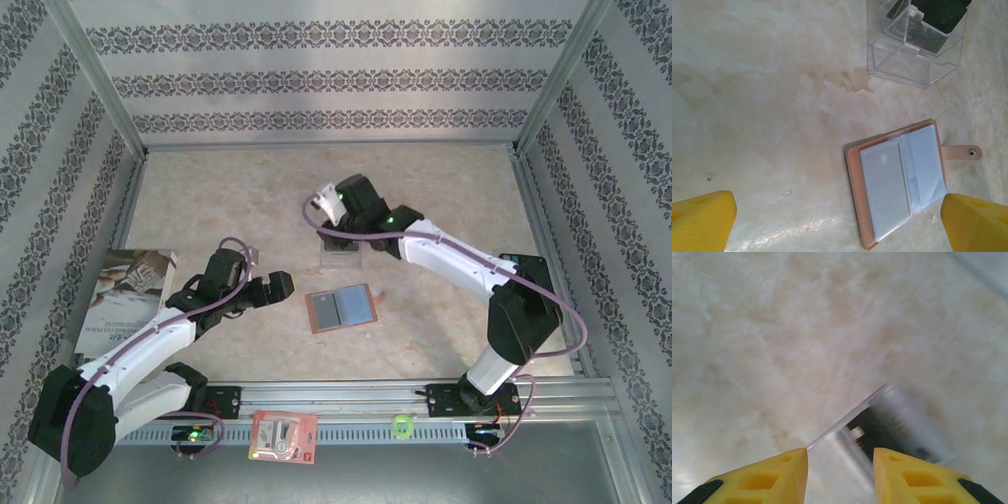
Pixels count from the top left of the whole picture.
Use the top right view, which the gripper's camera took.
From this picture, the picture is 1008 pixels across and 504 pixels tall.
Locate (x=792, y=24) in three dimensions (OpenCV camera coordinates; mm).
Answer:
(-37, -88, 175)

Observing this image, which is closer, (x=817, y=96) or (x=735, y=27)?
(x=735, y=27)

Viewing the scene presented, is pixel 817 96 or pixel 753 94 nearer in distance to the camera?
pixel 753 94

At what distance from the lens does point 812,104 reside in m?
0.182

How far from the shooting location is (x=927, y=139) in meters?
0.261

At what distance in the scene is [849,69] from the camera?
207mm

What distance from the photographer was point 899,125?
24.6 cm

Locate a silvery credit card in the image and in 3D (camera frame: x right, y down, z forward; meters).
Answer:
[883,189], at (0.049, 0.064, 0.214)

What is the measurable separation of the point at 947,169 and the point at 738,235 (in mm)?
280

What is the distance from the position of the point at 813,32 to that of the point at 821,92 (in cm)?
5.5

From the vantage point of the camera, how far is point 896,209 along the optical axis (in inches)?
8.76

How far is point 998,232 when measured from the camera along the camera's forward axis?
6.3 cm

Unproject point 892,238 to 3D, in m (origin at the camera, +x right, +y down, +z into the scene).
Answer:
(0.062, 0.124, 0.229)

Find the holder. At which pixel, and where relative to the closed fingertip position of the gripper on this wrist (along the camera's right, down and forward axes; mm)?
(856,199), offset (18, 34, 102)

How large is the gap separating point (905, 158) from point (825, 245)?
12.4cm

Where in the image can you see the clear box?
[916,52]

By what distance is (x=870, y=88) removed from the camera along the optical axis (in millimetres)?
222

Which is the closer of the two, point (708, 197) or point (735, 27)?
point (708, 197)

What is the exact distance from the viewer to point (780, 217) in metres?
0.161

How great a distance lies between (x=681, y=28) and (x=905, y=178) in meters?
0.236
